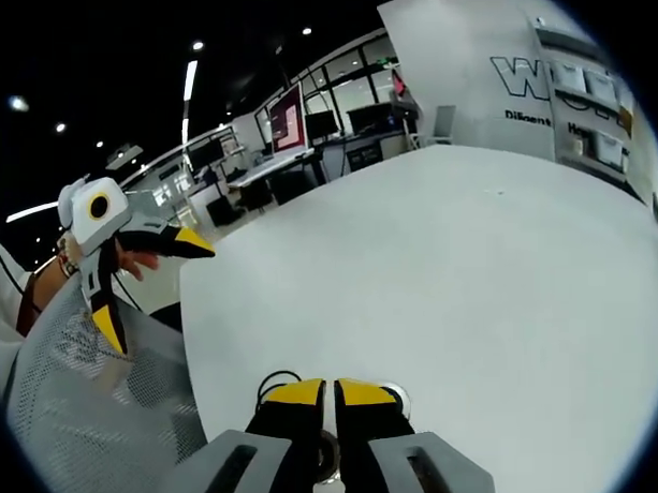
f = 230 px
more distant of pixel (210, 401) / pixel (509, 176):
pixel (509, 176)
camera depth of pixel (450, 311) (mm):
183
camera range to pixel (257, 158) (mm):
4906
pixel (210, 401) ↔ pixel (410, 372) distance (mm):
185
range to pixel (410, 372) (mm):
146
